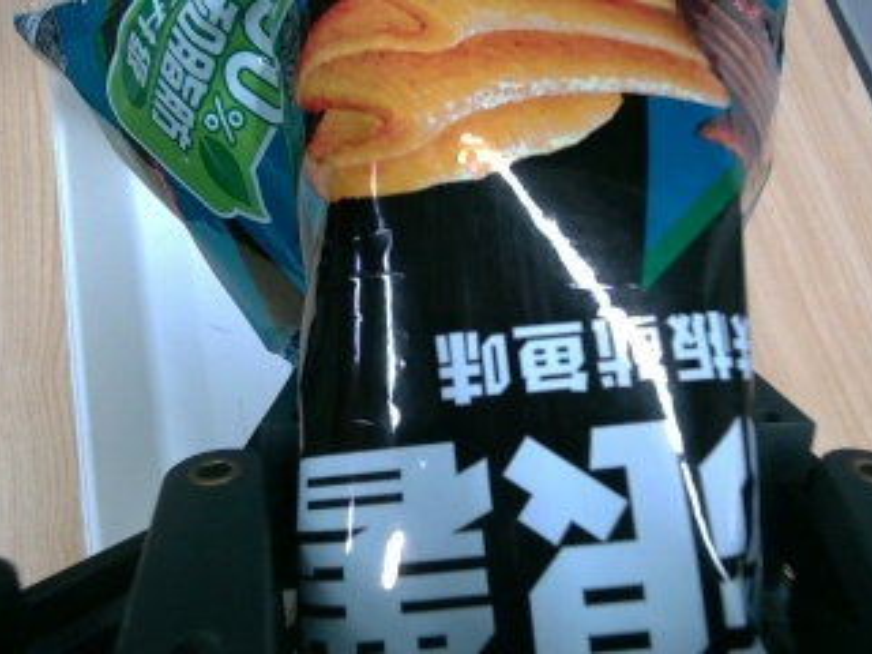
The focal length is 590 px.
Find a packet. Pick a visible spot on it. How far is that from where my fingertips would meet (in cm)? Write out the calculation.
Where the fingertips would meet: pixel (506, 361), depth ≈ 11.2 cm
Packet: pixel (538, 145), depth ≈ 6.5 cm
Ahead = object depth - fingertip depth = 6.5 - 11.2 = -4.7 cm
Right of the fingertips ≈ 0.0 cm
Down from the fingertips ≈ -2.6 cm
Total distance = √(ahead² + right² + down²) = √((-4.7)² + 0.0² + (-2.6)²) = 5.4 cm
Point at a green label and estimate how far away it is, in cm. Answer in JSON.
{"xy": [203, 61], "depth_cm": 8.1}
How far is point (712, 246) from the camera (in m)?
0.065
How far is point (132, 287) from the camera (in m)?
0.230
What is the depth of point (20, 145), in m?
0.239
